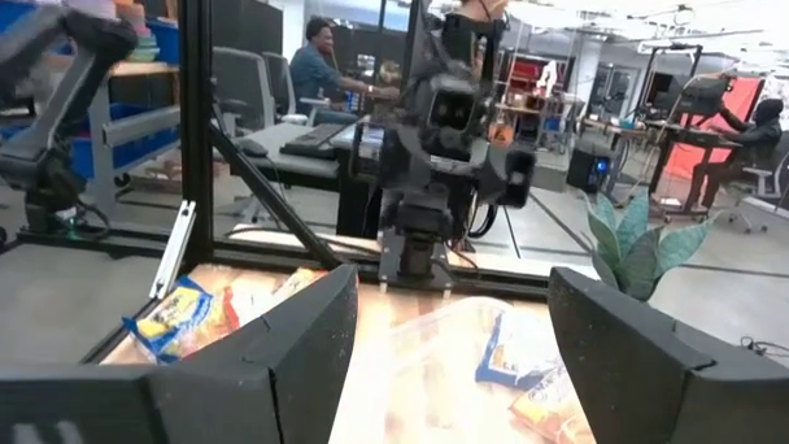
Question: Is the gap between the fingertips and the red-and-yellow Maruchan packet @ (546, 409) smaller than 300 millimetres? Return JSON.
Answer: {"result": false}

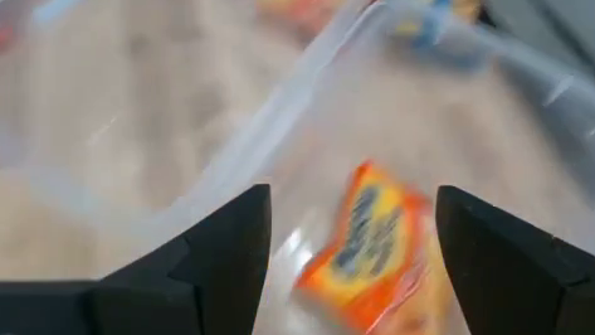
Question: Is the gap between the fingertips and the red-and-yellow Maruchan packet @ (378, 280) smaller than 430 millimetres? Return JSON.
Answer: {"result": true}

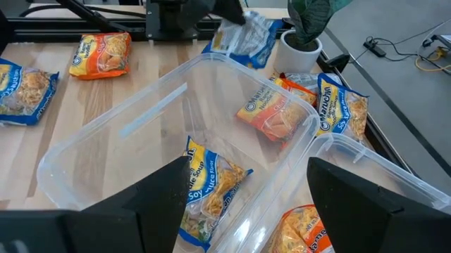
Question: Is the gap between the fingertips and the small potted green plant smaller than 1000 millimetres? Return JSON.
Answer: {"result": true}

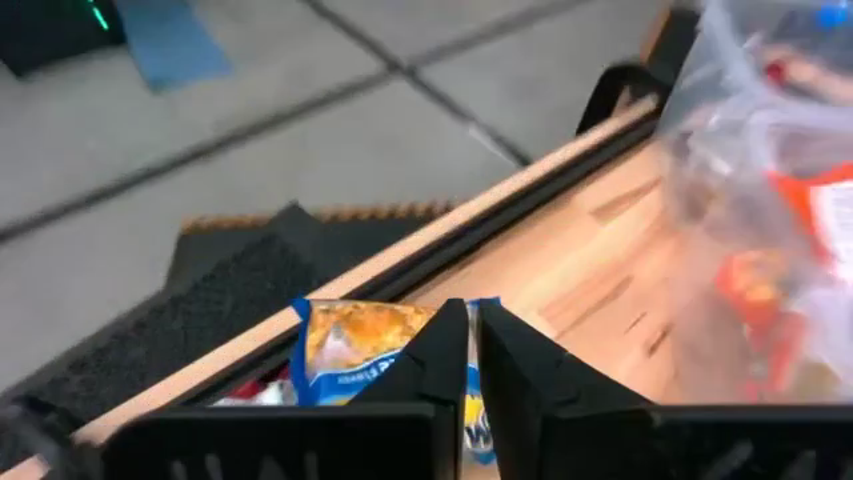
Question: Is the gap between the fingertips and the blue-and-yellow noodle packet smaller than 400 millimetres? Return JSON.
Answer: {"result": true}

